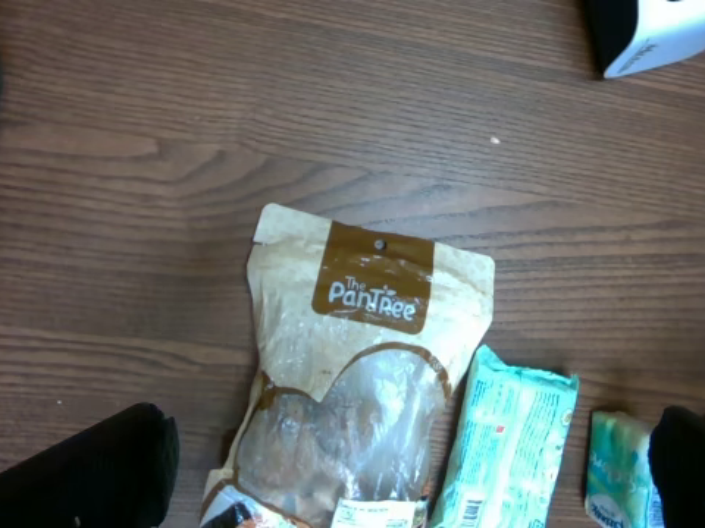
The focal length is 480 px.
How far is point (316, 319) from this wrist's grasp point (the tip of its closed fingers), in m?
0.187

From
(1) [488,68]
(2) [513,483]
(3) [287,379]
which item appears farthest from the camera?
(1) [488,68]

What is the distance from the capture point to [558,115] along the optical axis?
32.5 centimetres

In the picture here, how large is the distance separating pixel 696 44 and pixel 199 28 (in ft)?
1.096

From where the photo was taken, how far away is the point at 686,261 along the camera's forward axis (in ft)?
1.091

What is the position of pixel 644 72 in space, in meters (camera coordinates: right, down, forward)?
(0.214, -0.141, 0.330)

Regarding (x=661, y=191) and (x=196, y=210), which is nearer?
(x=196, y=210)

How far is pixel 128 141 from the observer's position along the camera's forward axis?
0.305 metres

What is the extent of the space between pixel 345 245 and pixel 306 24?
0.484 ft

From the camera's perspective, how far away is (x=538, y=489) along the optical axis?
30.1cm

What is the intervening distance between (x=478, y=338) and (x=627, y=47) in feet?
0.676

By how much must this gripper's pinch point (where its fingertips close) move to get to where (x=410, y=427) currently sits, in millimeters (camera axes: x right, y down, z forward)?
(28, 67, 195)

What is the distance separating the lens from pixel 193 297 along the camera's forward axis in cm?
30.8

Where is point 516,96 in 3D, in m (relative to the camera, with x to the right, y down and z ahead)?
(0.114, -0.117, 0.323)

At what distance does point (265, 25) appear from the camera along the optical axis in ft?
1.023

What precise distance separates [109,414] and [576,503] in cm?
32.0

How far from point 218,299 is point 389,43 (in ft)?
0.664

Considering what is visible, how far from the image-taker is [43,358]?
0.990ft

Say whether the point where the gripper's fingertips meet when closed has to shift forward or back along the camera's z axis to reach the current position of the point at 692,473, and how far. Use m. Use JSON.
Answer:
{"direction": "back", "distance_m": 0.020}

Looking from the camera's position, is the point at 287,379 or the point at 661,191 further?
the point at 661,191

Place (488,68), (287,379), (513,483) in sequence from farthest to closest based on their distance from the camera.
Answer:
(488,68) → (513,483) → (287,379)

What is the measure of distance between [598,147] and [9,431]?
0.422 m

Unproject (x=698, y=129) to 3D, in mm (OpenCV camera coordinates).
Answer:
(260, -101, 333)

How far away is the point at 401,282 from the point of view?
0.961ft

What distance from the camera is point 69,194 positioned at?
0.303 meters

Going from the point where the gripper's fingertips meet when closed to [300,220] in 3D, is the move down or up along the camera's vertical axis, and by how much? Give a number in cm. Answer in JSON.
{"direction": "up", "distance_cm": 6.1}
